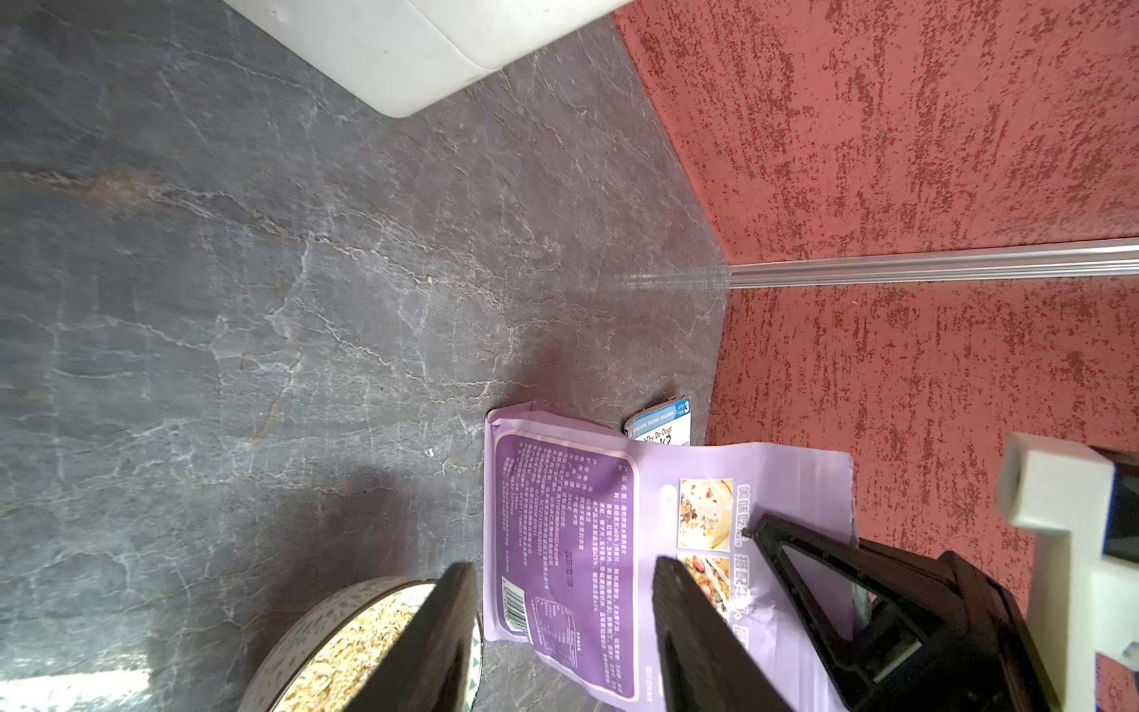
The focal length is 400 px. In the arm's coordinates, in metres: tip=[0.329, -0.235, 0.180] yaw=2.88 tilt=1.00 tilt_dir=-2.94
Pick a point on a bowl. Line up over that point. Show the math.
Bowl: pixel (308, 622)
Spot straight below the gripper: (284, 447)
Error right in the picture: about -0.008 m, after correcting for the viewing angle (in raw pixels, the point is right of the landing spot)
Error up in the picture: about -0.063 m
Picture right, in the arm's axes = (cos(yaw), sin(yaw)) = (cos(2.88), sin(2.88)) = (-0.966, 0.259)
Picture up, in the arm's axes = (-sin(yaw), cos(yaw)) = (-0.259, -0.966)
Move = error right * picture right + error up * picture up = -0.008 * (-0.966, 0.259) + (-0.063) * (-0.259, -0.966) = (0.024, 0.059) m
Goal = tip + move = (0.329, -0.235) + (0.024, 0.059) = (0.353, -0.176) m
Distance to move = sqrt(0.024^2 + 0.059^2) = 0.064 m
Lined up before moving (within 0.02 m)? 0.064 >= 0.02, so no
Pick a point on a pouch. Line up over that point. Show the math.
Pouch: pixel (568, 524)
Spot straight below the gripper: (284, 447)
Error right in the picture: about 0.121 m
Error up in the picture: about -0.063 m
Picture right, in the arm's axes = (cos(yaw), sin(yaw)) = (cos(2.88), sin(2.88)) = (-0.966, 0.259)
Picture up, in the arm's axes = (-sin(yaw), cos(yaw)) = (-0.259, -0.966)
Move = error right * picture right + error up * picture up = 0.121 * (-0.966, 0.259) + (-0.063) * (-0.259, -0.966) = (-0.101, 0.092) m
Goal = tip + move = (0.329, -0.235) + (-0.101, 0.092) = (0.228, -0.143) m
Distance to move = sqrt((-0.101)^2 + 0.092^2) = 0.137 m
Lined up before moving (within 0.02 m)? 0.137 >= 0.02, so no
